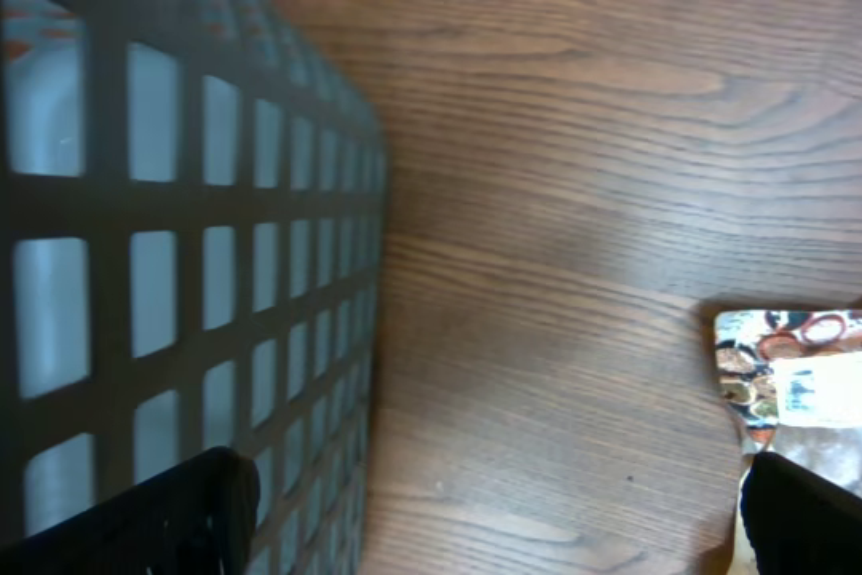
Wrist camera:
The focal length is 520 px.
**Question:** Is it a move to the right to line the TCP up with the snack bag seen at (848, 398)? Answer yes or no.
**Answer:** Yes.

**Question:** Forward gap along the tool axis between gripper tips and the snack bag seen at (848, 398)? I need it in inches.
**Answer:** 5.3

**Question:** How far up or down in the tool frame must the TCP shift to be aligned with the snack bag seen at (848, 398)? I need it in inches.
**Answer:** down by 3.5

